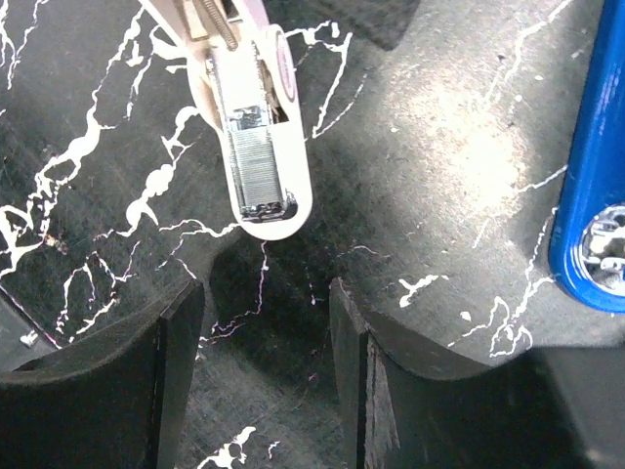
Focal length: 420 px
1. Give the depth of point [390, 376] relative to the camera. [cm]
7 cm
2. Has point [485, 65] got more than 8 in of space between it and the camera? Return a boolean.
False
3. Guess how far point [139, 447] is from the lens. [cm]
8 cm
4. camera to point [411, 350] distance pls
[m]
0.08 m
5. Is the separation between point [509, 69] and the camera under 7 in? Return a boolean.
True
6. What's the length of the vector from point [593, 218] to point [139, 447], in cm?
13 cm
